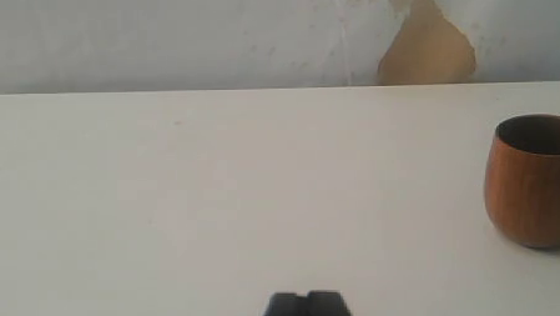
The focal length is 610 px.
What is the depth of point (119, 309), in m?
0.40
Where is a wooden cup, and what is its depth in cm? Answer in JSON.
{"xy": [544, 159], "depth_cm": 38.1}
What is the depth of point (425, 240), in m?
0.44
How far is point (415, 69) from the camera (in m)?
0.71
